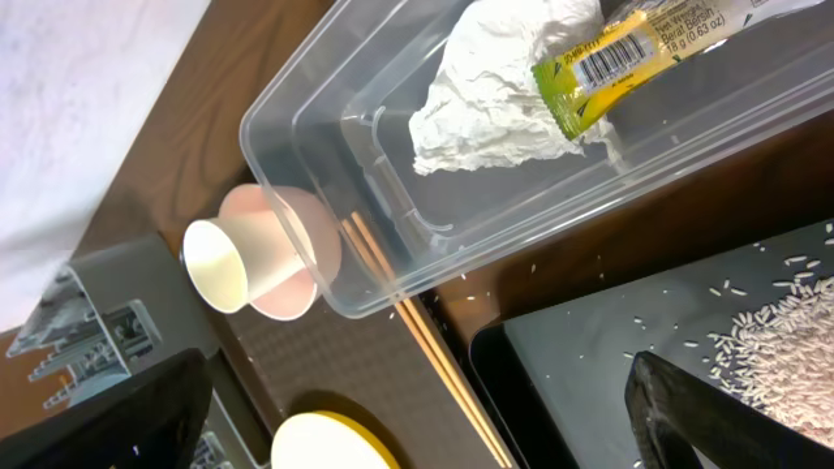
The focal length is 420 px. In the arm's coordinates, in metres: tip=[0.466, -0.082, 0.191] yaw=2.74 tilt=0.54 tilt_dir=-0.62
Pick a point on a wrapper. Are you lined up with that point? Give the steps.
Wrapper: pixel (626, 52)
Where the gripper would land: (575, 205)
Offset right in the picture ≈ 0.019 m
Offset up in the picture ≈ 0.080 m
Picture right, in the arm's axes = (cos(yaw), sin(yaw)) = (cos(2.74), sin(2.74)) = (-0.920, 0.391)
Picture up, in the arm's axes = (-sin(yaw), cos(yaw)) = (-0.391, -0.920)
Move = offset right × picture right + offset up × picture up = 0.019 × (-0.920, 0.391) + 0.080 × (-0.391, -0.920) = (-0.049, -0.066) m
Target = tip + move = (0.466, -0.082) + (-0.049, -0.066) = (0.417, -0.148) m
Length of the move = √((-0.049)² + (-0.066)²) = 0.082 m
Lined up (within 0.02 m)? 0.082 ≥ 0.02, so no
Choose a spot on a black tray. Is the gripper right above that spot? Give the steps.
Black tray: pixel (588, 378)
Where the gripper would land: (575, 205)
Offset right in the picture ≈ 0.021 m
Offset up in the picture ≈ -0.120 m
Picture right, in the arm's axes = (cos(yaw), sin(yaw)) = (cos(2.74), sin(2.74)) = (-0.920, 0.391)
Picture up, in the arm's axes = (-sin(yaw), cos(yaw)) = (-0.391, -0.920)
Move = offset right × picture right + offset up × picture up = 0.021 × (-0.920, 0.391) + (-0.120) × (-0.391, -0.920) = (0.028, 0.119) m
Target = tip + move = (0.466, -0.082) + (0.028, 0.119) = (0.494, 0.037) m
Length of the move = √(0.028² + 0.119²) = 0.122 m
Lined up (within 0.02 m)? 0.122 ≥ 0.02, so no
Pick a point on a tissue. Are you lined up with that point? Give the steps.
Tissue: pixel (502, 97)
Where the gripper would land: (575, 205)
Offset right in the picture ≈ -0.044 m
Offset up in the picture ≈ 0.061 m
Picture right, in the arm's axes = (cos(yaw), sin(yaw)) = (cos(2.74), sin(2.74)) = (-0.920, 0.391)
Picture up, in the arm's axes = (-sin(yaw), cos(yaw)) = (-0.391, -0.920)
Move = offset right × picture right + offset up × picture up = -0.044 × (-0.920, 0.391) + 0.061 × (-0.391, -0.920) = (0.017, -0.073) m
Target = tip + move = (0.466, -0.082) + (0.017, -0.073) = (0.483, -0.155) m
Length of the move = √(0.017² + (-0.073)²) = 0.075 m
Lined up (within 0.02 m)? 0.075 ≥ 0.02, so no
